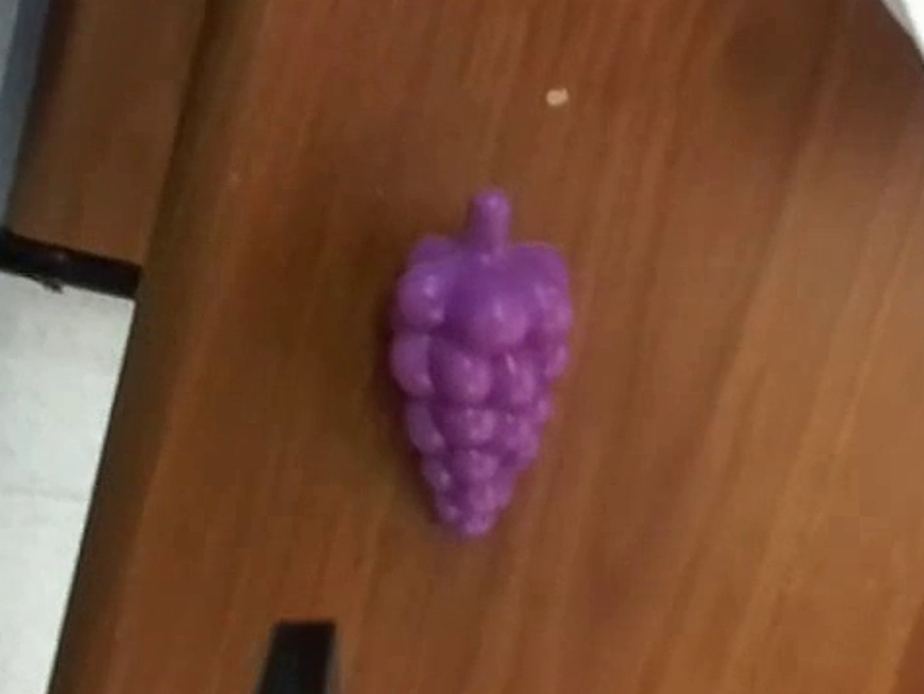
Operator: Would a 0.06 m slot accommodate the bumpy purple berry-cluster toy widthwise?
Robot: yes
